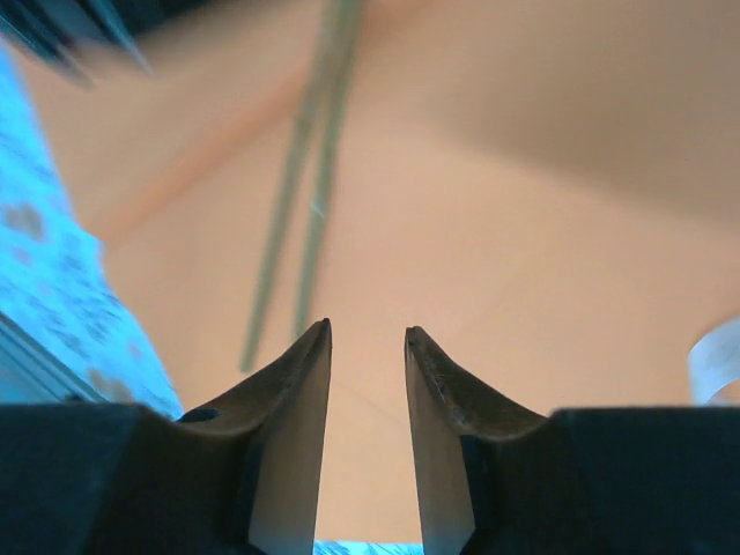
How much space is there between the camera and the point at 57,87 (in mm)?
333

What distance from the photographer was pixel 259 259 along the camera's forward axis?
28.0 centimetres

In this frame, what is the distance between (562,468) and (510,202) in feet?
0.562

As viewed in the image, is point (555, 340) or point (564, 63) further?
point (555, 340)

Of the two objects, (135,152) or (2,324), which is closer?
(135,152)

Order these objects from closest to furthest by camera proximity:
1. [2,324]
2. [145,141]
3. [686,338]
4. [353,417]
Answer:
[686,338] → [353,417] → [145,141] → [2,324]

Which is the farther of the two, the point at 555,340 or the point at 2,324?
the point at 2,324

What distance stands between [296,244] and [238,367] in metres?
0.115

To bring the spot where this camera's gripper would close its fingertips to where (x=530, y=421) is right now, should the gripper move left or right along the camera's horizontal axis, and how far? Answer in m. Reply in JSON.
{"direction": "right", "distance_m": 0.026}

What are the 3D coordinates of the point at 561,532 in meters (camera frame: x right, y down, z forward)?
(0.015, 0.020, 0.035)

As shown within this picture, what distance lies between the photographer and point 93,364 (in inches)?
17.25

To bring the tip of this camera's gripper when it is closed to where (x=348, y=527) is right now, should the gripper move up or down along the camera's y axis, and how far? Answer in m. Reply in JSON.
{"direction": "down", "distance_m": 0.156}

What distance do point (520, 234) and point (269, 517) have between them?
16.0cm

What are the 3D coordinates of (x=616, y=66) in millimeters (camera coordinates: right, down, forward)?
(87, -75, 161)

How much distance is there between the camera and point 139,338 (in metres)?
0.378

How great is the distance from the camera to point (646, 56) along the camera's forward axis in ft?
0.511

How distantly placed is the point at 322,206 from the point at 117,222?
7.74 inches

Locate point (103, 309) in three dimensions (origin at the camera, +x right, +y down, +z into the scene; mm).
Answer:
(-235, 29, 395)

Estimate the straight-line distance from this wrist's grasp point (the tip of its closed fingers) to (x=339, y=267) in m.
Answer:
0.105

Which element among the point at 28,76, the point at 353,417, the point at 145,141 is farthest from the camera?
the point at 28,76

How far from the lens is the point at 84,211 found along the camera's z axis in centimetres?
36.4

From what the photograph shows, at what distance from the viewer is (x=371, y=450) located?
0.919 ft

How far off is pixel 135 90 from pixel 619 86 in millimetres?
278

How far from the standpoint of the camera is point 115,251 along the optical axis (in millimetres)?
359

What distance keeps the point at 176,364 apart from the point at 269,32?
0.846ft

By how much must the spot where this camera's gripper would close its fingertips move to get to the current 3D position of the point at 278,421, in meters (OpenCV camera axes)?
(-0.013, 0.004, -0.078)

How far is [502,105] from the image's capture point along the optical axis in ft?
0.602
